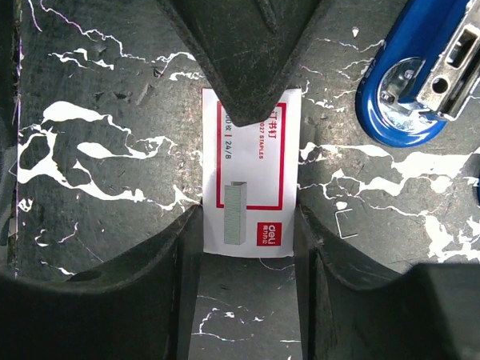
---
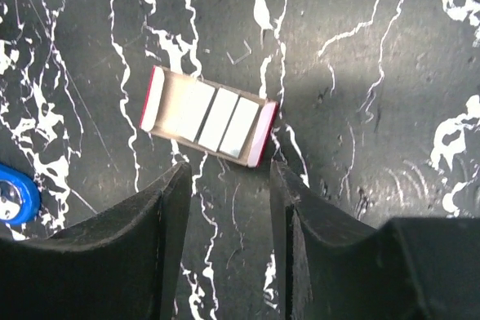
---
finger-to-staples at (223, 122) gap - 6.0 cm
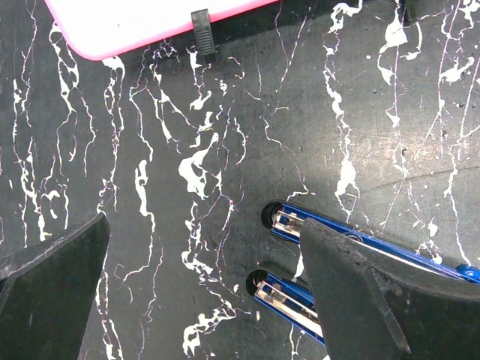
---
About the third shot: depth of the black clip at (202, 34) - 23.5 cm
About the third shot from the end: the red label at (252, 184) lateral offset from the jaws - Right 0.2 cm
